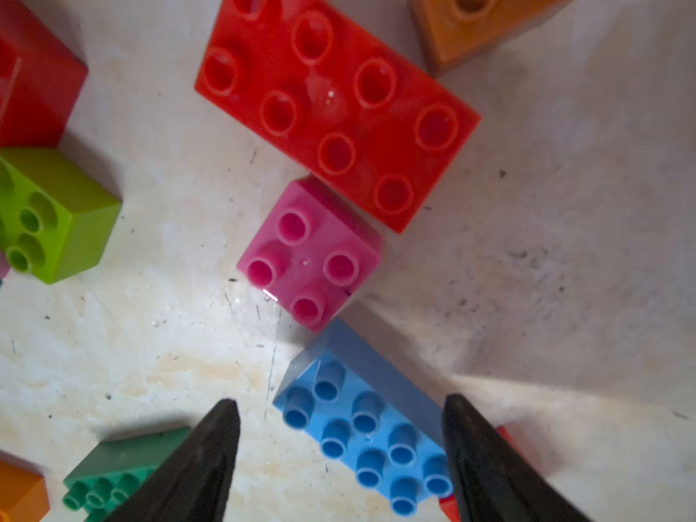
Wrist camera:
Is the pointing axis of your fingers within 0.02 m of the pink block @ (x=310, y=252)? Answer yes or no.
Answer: No
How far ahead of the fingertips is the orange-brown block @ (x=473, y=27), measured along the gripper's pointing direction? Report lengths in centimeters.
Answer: 1.3 cm
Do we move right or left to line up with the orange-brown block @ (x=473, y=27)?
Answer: Right
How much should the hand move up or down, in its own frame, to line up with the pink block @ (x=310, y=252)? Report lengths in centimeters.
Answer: Up by 5.2 cm
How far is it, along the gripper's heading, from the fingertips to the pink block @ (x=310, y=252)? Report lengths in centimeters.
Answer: 1.1 cm
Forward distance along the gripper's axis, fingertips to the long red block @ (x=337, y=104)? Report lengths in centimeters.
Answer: 1.4 cm
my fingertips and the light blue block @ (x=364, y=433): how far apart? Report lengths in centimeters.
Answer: 0.9 cm
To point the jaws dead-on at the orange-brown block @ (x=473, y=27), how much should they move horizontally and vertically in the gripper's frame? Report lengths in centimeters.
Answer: Right by 2.8 cm, up by 10.1 cm
